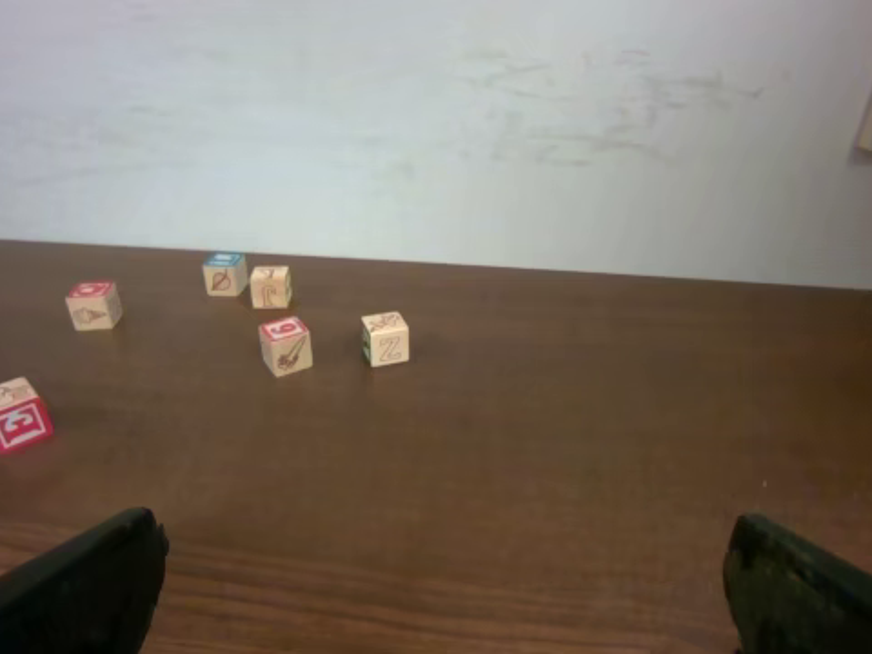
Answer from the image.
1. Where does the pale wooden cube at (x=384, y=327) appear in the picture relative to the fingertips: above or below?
In the picture, the pale wooden cube at (x=384, y=327) is above the fingertips.
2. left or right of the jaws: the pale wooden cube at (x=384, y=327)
Easy: left.
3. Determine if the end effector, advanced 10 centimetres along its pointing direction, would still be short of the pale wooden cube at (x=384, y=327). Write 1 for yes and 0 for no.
1
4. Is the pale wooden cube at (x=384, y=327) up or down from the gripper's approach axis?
It's down in the gripper's frame.
